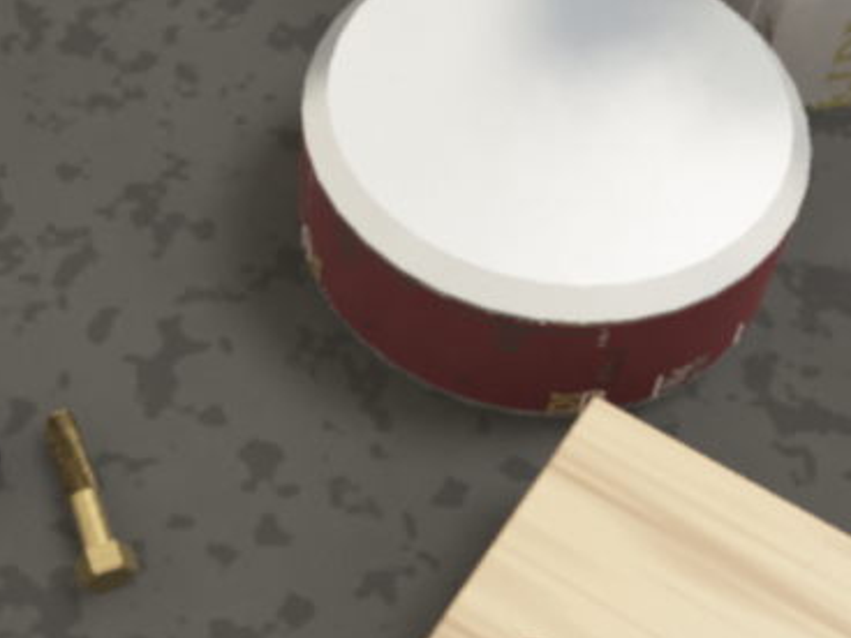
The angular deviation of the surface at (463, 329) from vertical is 0 degrees.
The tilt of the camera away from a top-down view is 36 degrees.
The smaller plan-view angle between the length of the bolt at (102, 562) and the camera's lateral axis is 68 degrees.
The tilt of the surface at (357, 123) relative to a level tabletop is 0 degrees.
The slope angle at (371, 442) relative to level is 0 degrees.
